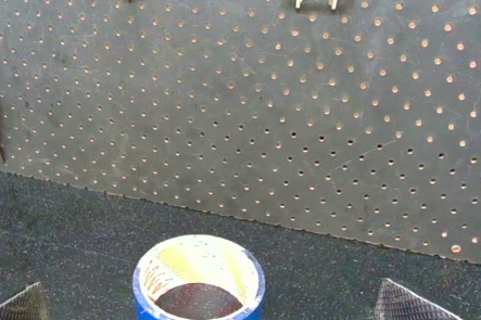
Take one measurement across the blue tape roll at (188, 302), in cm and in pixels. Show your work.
Physical span ≈ 8.4 cm
Edge pixels: (136, 302), (262, 302)
Apparent span = 262 - 136 = 126 px
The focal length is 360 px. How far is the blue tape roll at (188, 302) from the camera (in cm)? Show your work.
Depth = focal length × physical span / apparent span = 360 × 8.4 / 126 = 24.0 cm
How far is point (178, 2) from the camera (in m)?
0.32
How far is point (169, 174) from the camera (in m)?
0.40
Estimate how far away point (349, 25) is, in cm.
28.7
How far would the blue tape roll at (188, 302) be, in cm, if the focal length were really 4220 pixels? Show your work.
Depth = focal length × physical span / apparent span = 4220 × 8.4 / 126 = 281.3 cm
